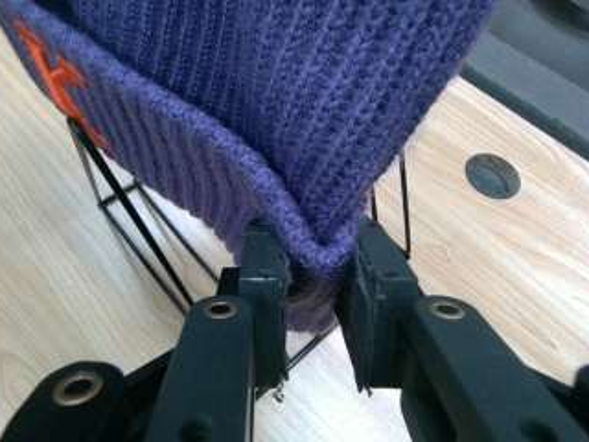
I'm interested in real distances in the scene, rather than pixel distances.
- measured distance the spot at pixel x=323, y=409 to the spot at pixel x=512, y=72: 1.392 meters
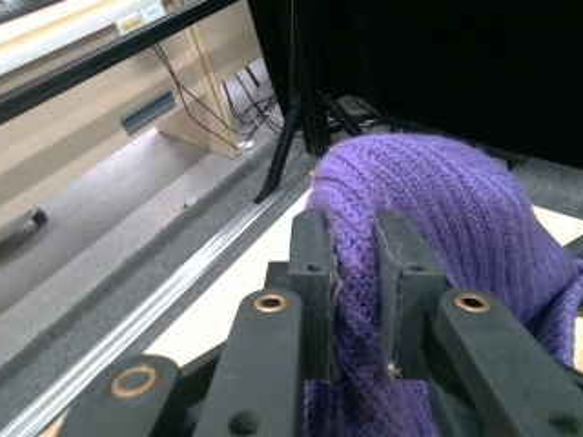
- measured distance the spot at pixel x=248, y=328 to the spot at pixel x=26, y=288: 1.628 meters
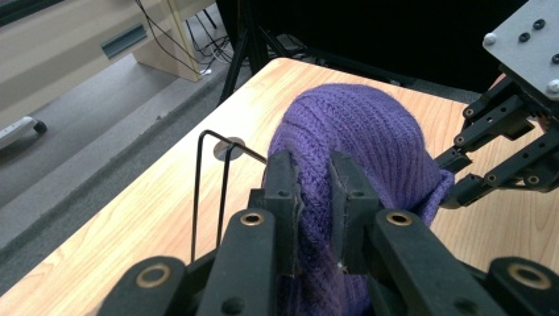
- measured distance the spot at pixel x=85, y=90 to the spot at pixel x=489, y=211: 1.995 meters
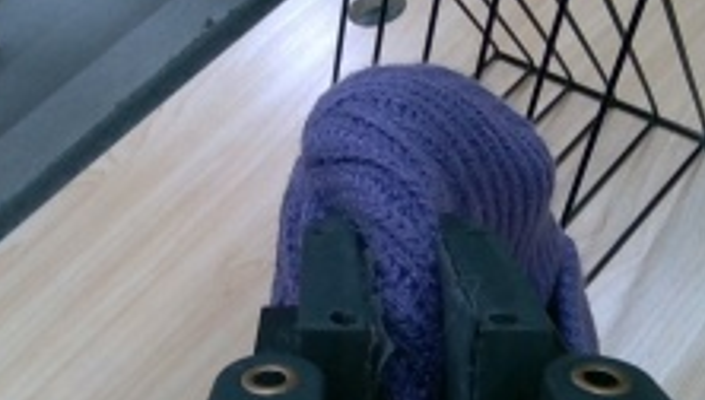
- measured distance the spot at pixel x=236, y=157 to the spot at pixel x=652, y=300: 0.292 meters
